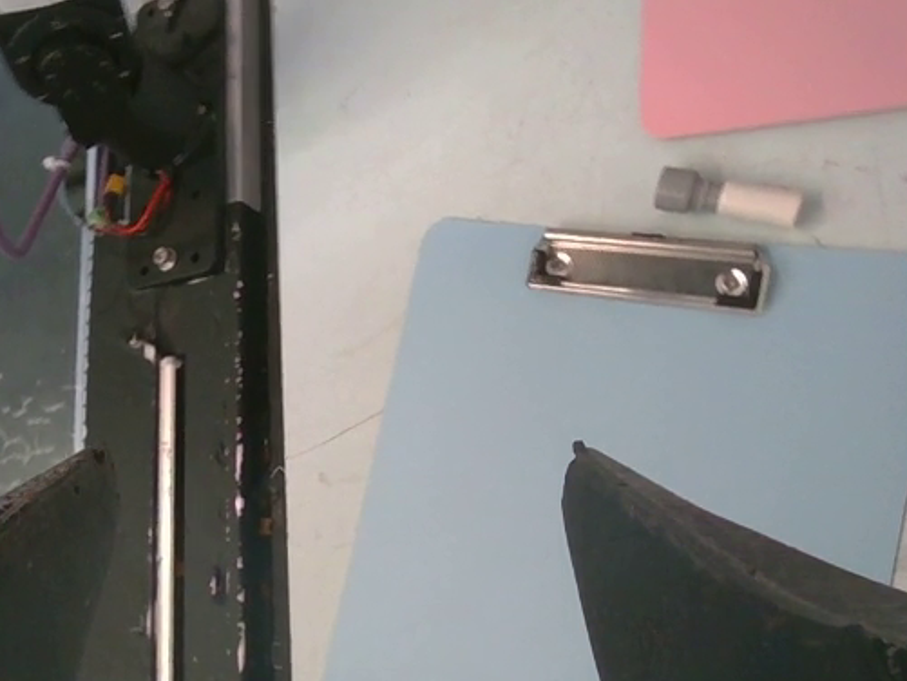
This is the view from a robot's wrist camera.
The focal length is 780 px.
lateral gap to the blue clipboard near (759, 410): right 16.7 centimeters
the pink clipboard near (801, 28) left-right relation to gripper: right
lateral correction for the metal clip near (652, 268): right 13.4 centimeters
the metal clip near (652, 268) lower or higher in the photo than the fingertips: higher
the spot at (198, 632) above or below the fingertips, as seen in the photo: below
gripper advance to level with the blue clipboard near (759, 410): 10.3 centimeters
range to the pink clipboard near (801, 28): 32.7 centimeters
